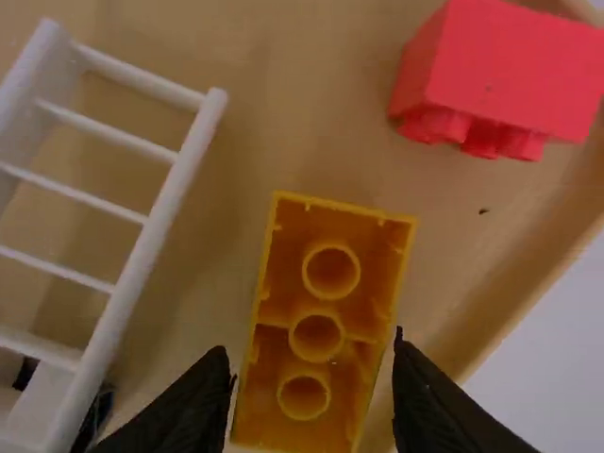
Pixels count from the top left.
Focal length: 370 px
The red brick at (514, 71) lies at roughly 6.6 cm from the camera.
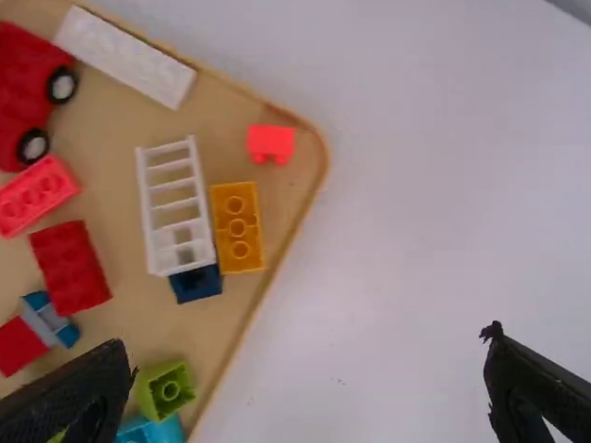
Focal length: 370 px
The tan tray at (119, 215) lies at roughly 28.5 cm from the camera.
